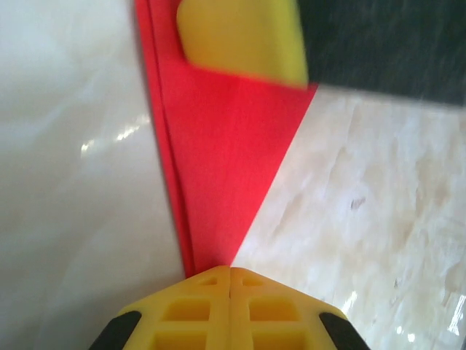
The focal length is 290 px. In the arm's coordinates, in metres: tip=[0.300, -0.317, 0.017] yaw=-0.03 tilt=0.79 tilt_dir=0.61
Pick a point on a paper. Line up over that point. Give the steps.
Paper: pixel (225, 146)
Going straight down, the gripper lands at: (225, 279)
Error right in the picture ~ -0.002 m
Error up in the picture ~ 0.044 m
Picture right, in the arm's axes = (cos(yaw), sin(yaw)) = (cos(-0.03), sin(-0.03)) = (1.000, -0.030)
Picture up, in the arm's axes = (-sin(yaw), cos(yaw)) = (0.030, 1.000)
Move = error right * picture right + error up * picture up = -0.002 * (1.000, -0.030) + 0.044 * (0.030, 1.000) = (-0.001, 0.044) m
New position = tip + move = (0.300, -0.317) + (-0.001, 0.044) = (0.299, -0.273) m
Distance to move = sqrt((-0.001)**2 + 0.044**2) = 0.044 m
Lined up already (within 0.02 m)? 0.044 >= 0.02, so no
